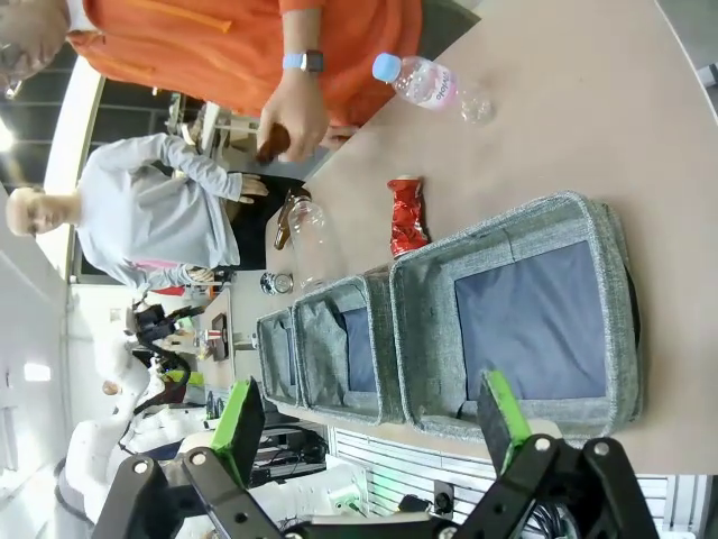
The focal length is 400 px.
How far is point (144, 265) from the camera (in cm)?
119.7
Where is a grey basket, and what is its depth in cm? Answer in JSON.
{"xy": [564, 225], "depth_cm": 38.3}
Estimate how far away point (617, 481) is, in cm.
7.6
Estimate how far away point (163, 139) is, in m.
1.073
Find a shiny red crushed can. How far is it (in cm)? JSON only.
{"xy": [410, 236], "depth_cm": 58.8}
